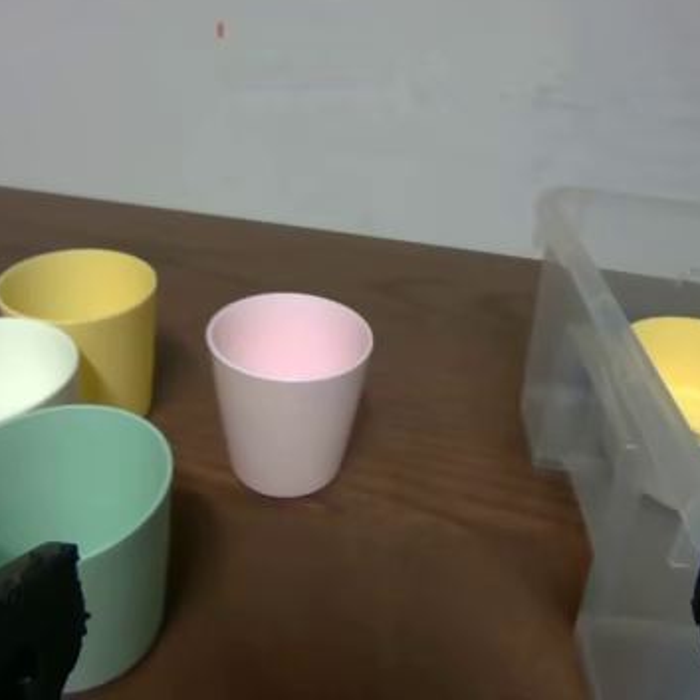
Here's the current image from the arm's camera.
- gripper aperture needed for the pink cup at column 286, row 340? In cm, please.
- 6.5 cm.
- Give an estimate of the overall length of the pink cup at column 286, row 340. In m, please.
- 0.104 m.
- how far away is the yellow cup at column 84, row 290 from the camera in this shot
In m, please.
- 0.361 m.
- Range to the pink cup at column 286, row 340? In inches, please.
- 13.5 in.
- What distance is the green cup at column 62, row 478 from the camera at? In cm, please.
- 25.6 cm.
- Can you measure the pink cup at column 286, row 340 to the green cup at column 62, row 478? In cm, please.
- 12.9 cm.
